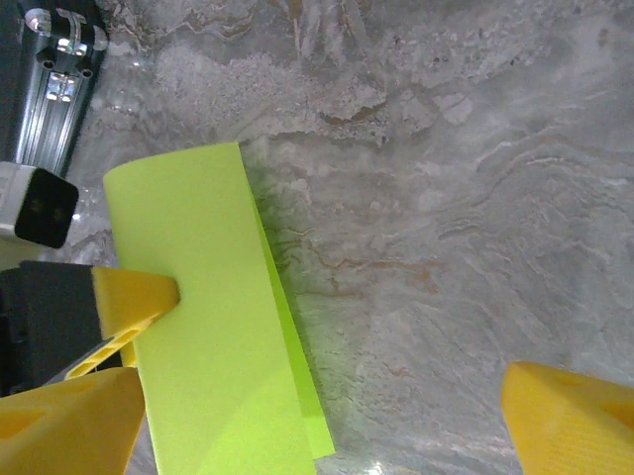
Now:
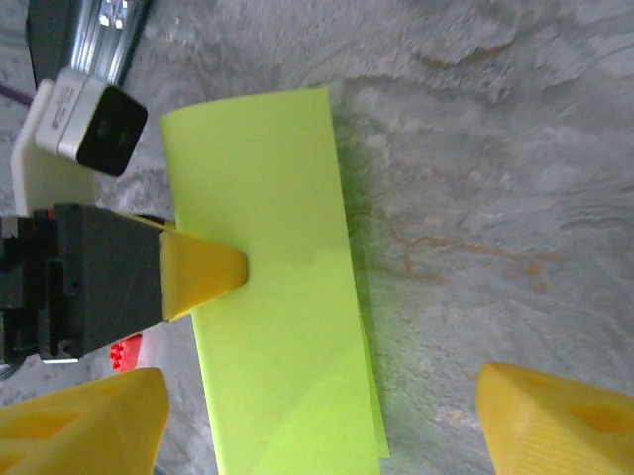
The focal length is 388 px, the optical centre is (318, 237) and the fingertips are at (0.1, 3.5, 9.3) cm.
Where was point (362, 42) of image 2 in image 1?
[278, 106]
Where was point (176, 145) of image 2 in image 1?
[117, 197]
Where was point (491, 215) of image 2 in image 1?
[390, 235]
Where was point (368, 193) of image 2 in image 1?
[297, 229]
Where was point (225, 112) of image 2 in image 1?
[156, 165]
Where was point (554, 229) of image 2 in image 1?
[434, 240]
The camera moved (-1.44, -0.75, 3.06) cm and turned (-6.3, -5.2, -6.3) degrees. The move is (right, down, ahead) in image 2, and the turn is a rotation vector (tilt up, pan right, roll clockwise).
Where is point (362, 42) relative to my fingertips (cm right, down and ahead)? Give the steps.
Same point in image 1: (278, 106)
Lens distortion: small
Corrected for the turn = (278, 106) rotated by (6.3, 5.2, 6.3) degrees = (330, 55)
Parallax in x = 330 - 362 = -32 px
Pixels from centre = 330 - 318 = 12 px
Depth = (focal length * move right - pixels from centre * move ahead) / parallax = (388 * (-1.44) - 12 * 3.06) / (-32) = (-558.72 - 36.72) / (-32) = -595.44 / (-32) = 18.6 cm
Right of the camera ≈ 2.1 cm
Down from the camera ≈ -9.5 cm
Offset = (right, down, depth) - fingertips = (2.1, -9.5, 18.6) - (0.1, 3.5, 9.3) = (2.0, -13.0, 9.3) cm
Between the fingers? no
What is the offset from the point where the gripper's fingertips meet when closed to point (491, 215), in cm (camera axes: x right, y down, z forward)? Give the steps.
Same point in image 1: (390, 235)
Lens distortion: small
Corrected for the turn = (390, 235) rotated by (6.3, 5.2, 6.3) degrees = (430, 202)
Parallax in x = 430 - 491 = -61 px
Pixels from centre = 430 - 318 = 112 px
Depth = (focal length * move right - pixels from centre * move ahead) / parallax = (388 * (-1.44) - 112 * 3.06) / (-61) = (-558.72 - 342.72) / (-61) = -901.44 / (-61) = 14.8 cm
Right of the camera = (x - centre x) * depth / focal length = (491 - 318) * 14.8 / 388 = 6.6 cm
Down from the camera = (y - centre y) * depth / focal length = (215 - 237) * 14.8 / 388 = -0.8 cm
Offset = (right, down, depth) - fingertips = (6.6, -0.8, 14.8) - (0.1, 3.5, 9.3) = (6.5, -4.3, 5.5) cm
Between the fingers? no
